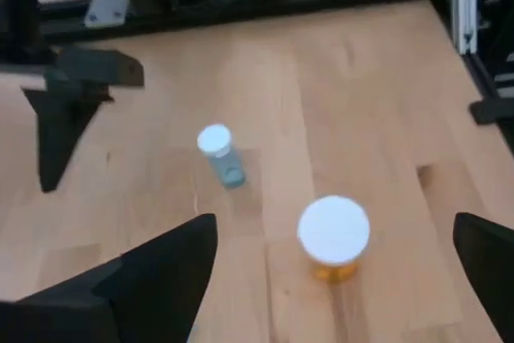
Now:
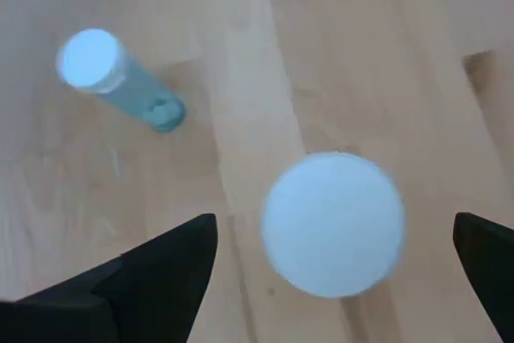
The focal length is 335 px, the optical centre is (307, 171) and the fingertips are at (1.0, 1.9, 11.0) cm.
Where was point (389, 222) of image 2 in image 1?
[362, 234]
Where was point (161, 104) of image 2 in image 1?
[233, 171]
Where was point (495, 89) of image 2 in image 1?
[434, 186]
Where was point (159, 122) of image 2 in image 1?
[230, 181]
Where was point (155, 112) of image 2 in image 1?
[229, 175]
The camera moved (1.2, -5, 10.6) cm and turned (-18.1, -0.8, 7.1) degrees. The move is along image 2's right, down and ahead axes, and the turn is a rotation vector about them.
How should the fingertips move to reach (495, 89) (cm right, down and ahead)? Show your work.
Match in image 1: (434, 186)
Lens distortion: small
Corrected for the turn = (434, 186) rotated by (18.1, 0.8, -7.1) degrees = (439, 61)
Shift in x = 439 - 495 = -56 px
Pixels from centre = 439 - 307 = 132 px
Depth = (focal length · move right - pixels from centre · move ahead) / shift = (335 · 1.2 - 132 · 10.6) / (-56) = (402 - 1399.2) / (-56) = -997.2 / (-56) = 17.8 cm
Right of the camera = (x - centre x) · depth / focal length = (495 - 307) · 17.8 / 335 = 10.0 cm
Down from the camera = (y - centre y) · depth / focal length = (89 - 171) · 17.8 / 335 = -4.4 cm
From the fingertips = (right, down, depth) - fingertips = (10.0, -4.4, 17.8) - (1.0, 1.9, 11.0) = (9.0, -6.3, 6.8) cm
If I closed now, would that point be between the fingertips? no
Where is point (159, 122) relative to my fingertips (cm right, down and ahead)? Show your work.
Match in image 1: (230, 181)
Lens distortion: small
Corrected for the turn = (230, 181) rotated by (18.1, 0.8, -7.1) degrees = (227, 83)
Shift in x = 227 - 159 = 68 px
Pixels from centre = 227 - 307 = -80 px
Depth = (focal length · move right - pixels from centre · move ahead) / shift = (335 · 1.2 - (-80) · 10.6) / 68 = (402 - (-848)) / 68 = 1250 / 68 = 18.4 cm
Right of the camera = (x - centre x) · depth / focal length = (159 - 307) · 18.4 / 335 = -8.1 cm
Down from the camera = (y - centre y) · depth / focal length = (122 - 171) · 18.4 / 335 = -2.7 cm
From the fingertips = (right, down, depth) - fingertips = (-8.1, -2.7, 18.4) - (1.0, 1.9, 11.0) = (-9.1, -4.6, 7.4) cm
If I closed now, would that point be between the fingertips? no
